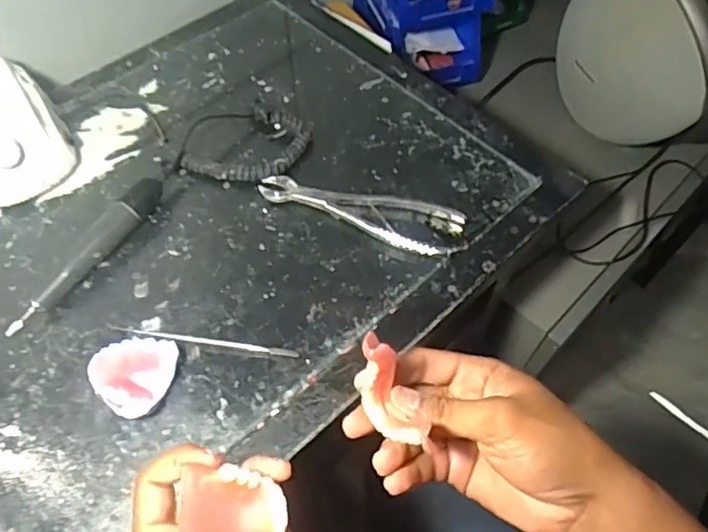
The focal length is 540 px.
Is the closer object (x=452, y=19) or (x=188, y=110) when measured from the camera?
(x=188, y=110)

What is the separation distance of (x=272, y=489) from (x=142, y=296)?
239 mm

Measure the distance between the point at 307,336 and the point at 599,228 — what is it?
447 mm

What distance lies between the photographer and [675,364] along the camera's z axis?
1.183 meters

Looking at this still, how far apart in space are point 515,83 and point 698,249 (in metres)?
0.761

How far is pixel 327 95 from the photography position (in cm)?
60.7

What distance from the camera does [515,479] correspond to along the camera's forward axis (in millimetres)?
293

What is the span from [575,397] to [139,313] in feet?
3.132

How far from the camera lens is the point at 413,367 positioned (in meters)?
0.341

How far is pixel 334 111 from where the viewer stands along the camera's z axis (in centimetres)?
59.3

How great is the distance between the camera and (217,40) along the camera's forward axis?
0.650 metres

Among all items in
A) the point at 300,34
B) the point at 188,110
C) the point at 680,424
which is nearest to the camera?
the point at 188,110

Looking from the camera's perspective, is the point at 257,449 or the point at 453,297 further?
the point at 453,297

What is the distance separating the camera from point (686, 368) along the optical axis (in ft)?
3.825

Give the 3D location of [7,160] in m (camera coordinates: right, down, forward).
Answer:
(-0.311, -0.095, 0.488)

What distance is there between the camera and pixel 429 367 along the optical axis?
343 millimetres

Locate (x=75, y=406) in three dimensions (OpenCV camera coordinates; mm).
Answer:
(-215, 108, 419)

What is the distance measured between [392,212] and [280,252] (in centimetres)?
11.5

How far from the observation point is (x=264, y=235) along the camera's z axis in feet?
1.659

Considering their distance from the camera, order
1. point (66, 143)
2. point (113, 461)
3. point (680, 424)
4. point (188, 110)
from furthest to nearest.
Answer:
point (680, 424) > point (188, 110) > point (66, 143) > point (113, 461)

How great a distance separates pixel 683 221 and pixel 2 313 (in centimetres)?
117.5

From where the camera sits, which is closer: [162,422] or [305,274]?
[162,422]

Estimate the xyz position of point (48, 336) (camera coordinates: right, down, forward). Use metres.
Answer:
(-0.252, 0.058, 0.450)
